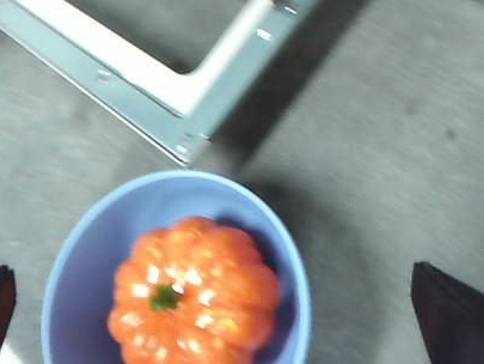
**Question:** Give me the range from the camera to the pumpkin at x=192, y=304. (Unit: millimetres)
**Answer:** 244 millimetres

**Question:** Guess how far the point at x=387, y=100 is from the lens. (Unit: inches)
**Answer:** 11.9 inches

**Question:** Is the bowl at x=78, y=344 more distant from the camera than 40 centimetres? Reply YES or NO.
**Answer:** NO

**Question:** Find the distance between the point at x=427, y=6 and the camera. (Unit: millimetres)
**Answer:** 309 millimetres

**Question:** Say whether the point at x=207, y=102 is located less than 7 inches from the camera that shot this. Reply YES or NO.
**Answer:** NO

